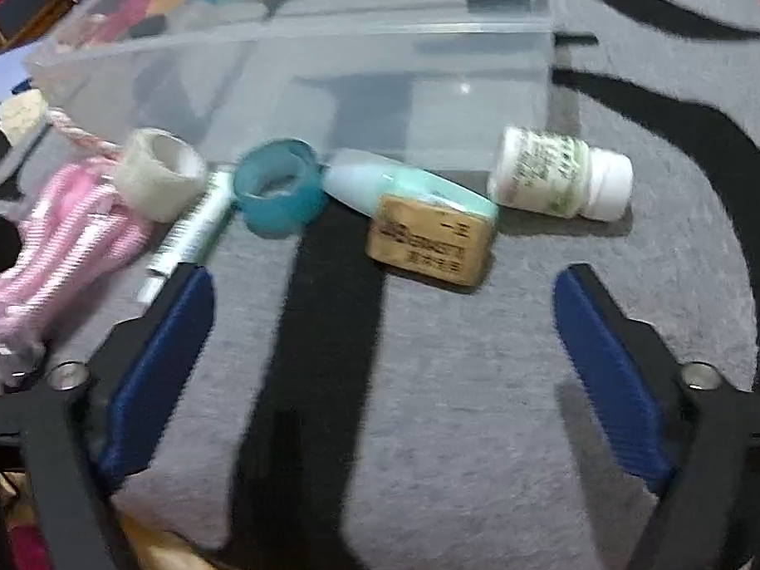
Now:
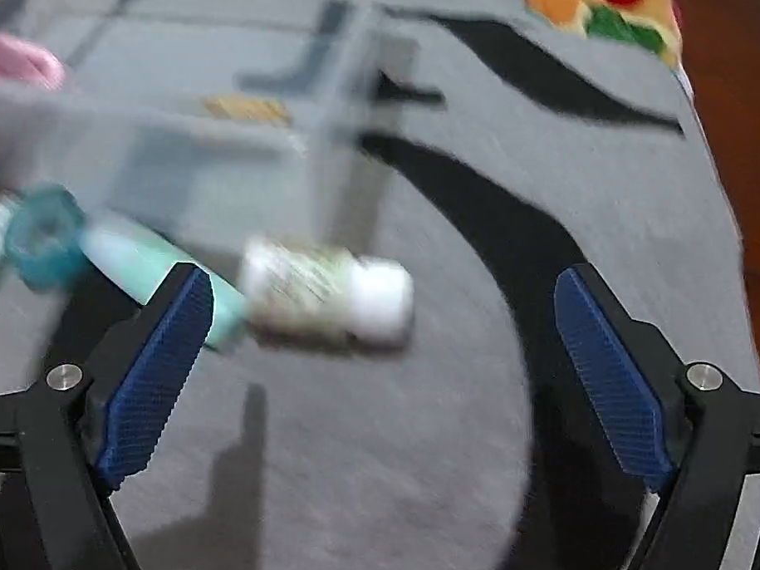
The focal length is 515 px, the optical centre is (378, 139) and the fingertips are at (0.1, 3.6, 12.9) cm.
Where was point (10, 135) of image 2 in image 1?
[211, 98]
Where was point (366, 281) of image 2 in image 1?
[598, 162]
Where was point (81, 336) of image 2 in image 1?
[332, 261]
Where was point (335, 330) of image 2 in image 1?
[576, 204]
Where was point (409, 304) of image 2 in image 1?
[631, 178]
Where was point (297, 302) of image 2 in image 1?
[547, 181]
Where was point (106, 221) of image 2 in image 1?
[341, 156]
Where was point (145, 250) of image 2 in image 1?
[392, 172]
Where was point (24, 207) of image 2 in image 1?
[243, 163]
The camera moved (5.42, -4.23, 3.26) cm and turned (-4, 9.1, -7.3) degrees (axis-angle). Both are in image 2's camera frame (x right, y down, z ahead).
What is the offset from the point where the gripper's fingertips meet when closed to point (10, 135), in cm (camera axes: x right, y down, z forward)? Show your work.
Match in image 1: (211, 98)
Lens distortion: too large to triangulate
Depth ~ 16.1 cm
Right of the camera ~ -14.2 cm
Down from the camera ~ -0.2 cm
Offset = (right, down, depth) - fingertips = (-14.2, -0.2, 16.1) - (0.1, 3.6, 12.9) = (-14.3, -3.8, 3.2) cm
Would closing now pinch that exact spot? no
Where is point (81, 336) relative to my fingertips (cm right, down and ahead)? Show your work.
Match in image 1: (332, 261)
Lens distortion: too large to triangulate
Depth ~ 15.3 cm
Right of the camera ~ -10.7 cm
Down from the camera ~ 7.1 cm
Offset = (right, down, depth) - fingertips = (-10.7, 7.1, 15.3) - (0.1, 3.6, 12.9) = (-10.8, 3.5, 2.4) cm
Would closing now pinch that exact spot? no
